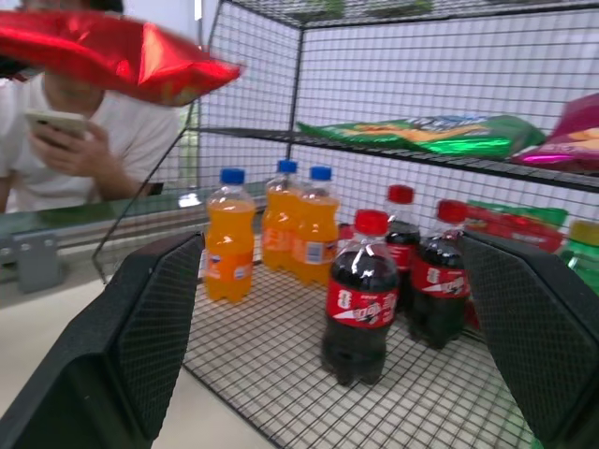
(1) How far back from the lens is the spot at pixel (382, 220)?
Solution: The depth of the spot at pixel (382, 220) is 311 mm.
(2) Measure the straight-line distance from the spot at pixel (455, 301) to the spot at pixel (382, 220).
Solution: A straight line from the spot at pixel (455, 301) to the spot at pixel (382, 220) would be 144 mm long.
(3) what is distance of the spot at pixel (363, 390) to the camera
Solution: The depth of the spot at pixel (363, 390) is 339 mm.
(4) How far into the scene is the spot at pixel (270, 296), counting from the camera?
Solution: Along the camera's viewing axis, the spot at pixel (270, 296) is 477 mm out.
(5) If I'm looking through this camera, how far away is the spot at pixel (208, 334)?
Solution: The depth of the spot at pixel (208, 334) is 389 mm.
